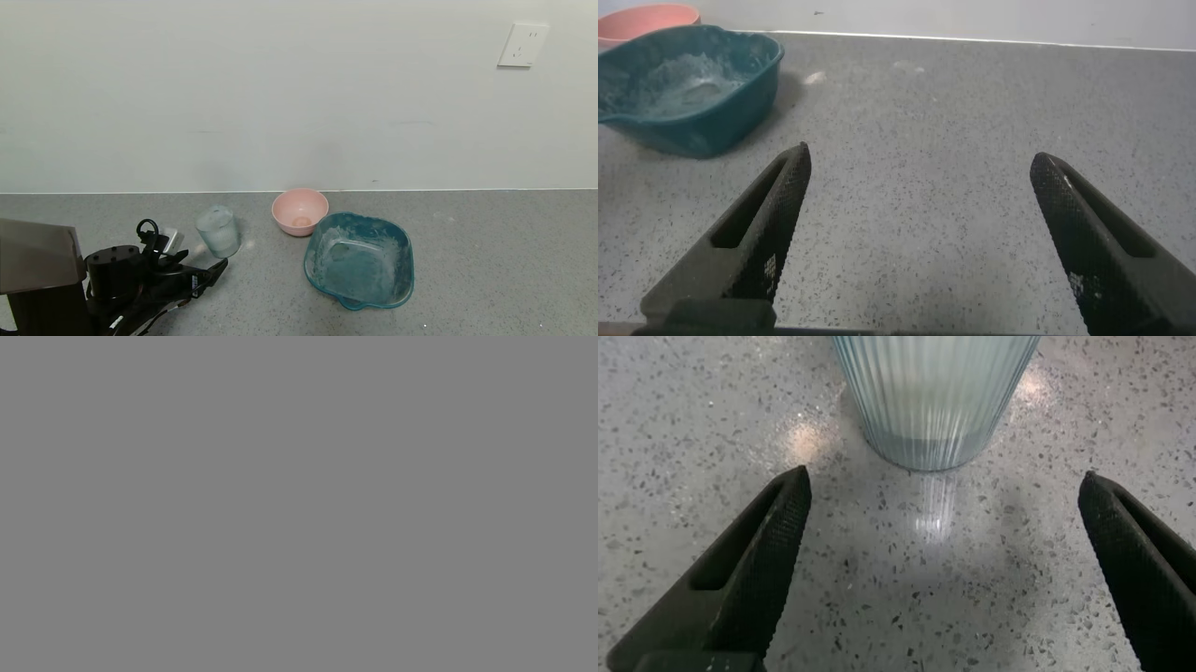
- Does the gap between the lens and the cup at <936, 374> exceed 6 cm? True or false?
- true
- Roughly how far is the surface at <964, 375> from the cup at <936, 374> in the actual scene in centimeters?
- Looks like 0.9 cm.
- whats closer to the camera the surface at <770, 564> or the surface at <622, 589>
- The surface at <770, 564>, it seems.
